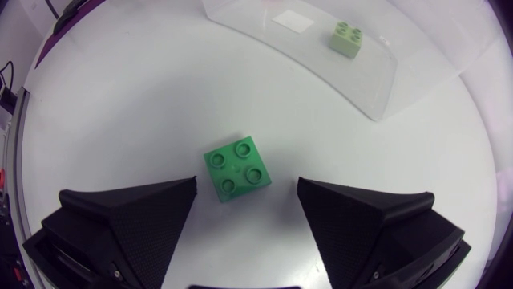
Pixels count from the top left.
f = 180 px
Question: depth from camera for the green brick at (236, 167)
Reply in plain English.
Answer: 0.104m, roughly.

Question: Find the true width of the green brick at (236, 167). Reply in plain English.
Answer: Roughly 0.031m.

